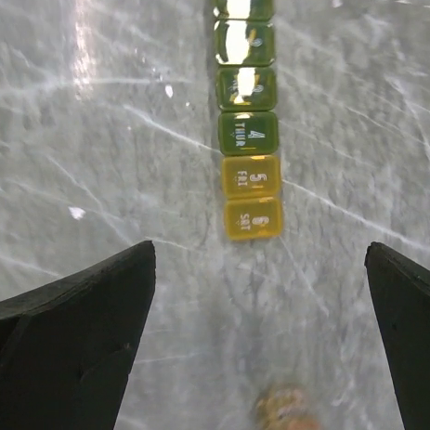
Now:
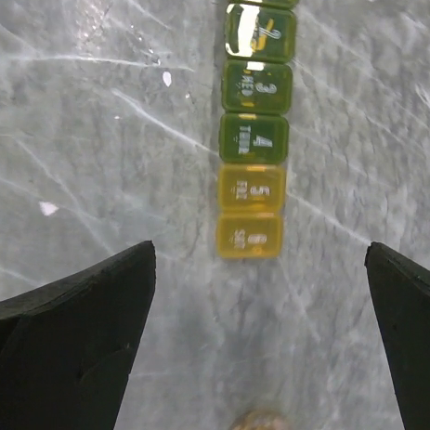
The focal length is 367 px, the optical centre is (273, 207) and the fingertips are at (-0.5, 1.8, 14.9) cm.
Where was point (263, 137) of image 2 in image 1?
[256, 131]
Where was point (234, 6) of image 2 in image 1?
[219, 23]
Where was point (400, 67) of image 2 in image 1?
[370, 60]
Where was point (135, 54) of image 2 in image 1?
[140, 73]
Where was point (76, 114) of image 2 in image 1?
[95, 129]
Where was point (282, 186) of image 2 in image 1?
[278, 172]
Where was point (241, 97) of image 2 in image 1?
[234, 99]
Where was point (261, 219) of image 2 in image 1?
[262, 203]
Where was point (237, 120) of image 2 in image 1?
[232, 118]
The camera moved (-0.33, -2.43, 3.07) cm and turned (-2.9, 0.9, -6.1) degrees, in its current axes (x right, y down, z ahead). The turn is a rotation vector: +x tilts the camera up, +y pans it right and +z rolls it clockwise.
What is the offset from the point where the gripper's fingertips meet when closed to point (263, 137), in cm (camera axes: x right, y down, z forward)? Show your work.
In image 1: (256, 131)
Lens distortion: small
Corrected for the turn = (256, 131) rotated by (2.9, -0.9, 6.1) degrees = (259, 110)
Parallax in y = 110 − 137 = -27 px
Pixels from centre = 110 − 207 = -97 px
Depth = (focal length × move down − pixels from centre × move ahead) ÷ parallax = (367 × (-2.43) − (-97) × 3.07) ÷ (-27) = (-891.81 − (-297.79)) ÷ (-27) = -594.02 ÷ (-27) = 22.0 cm
Right of the camera = (x − centre x) × depth ÷ focal length = (263 − 273) × 22.0 ÷ 367 = -0.6 cm
Down from the camera = (y − centre y) × depth ÷ focal length = (137 − 207) × 22.0 ÷ 367 = -4.2 cm
From the fingertips = (right, down, depth) − fingertips = (-0.6, -4.2, 22.0) − (-0.5, 1.8, 14.9) = (-0.1, -6.0, 7.1) cm
Between the fingers? no
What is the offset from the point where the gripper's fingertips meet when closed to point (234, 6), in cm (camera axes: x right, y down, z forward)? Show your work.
In image 1: (219, 23)
Lens distortion: small
Corrected for the turn = (219, 23) rotated by (2.9, -0.9, 6.1) degrees = (233, -6)
Parallax in y = -6 − 6 = -12 px
Pixels from centre = -6 − 207 = -213 px
Depth = (focal length × move down − pixels from centre × move ahead) ÷ parallax = (367 × (-2.43) − (-213) × 3.07) ÷ (-12) = (-891.81 − (-653.91)) ÷ (-12) = -237.9 ÷ (-12) = 19.8 cm
Right of the camera ≈ -2.1 cm
Down from the camera ≈ -11.0 cm
From the fingertips = (right, down, depth) − fingertips = (-2.1, -11.0, 19.8) − (-0.5, 1.8, 14.9) = (-1.6, -12.8, 4.9) cm
Between the fingers? no
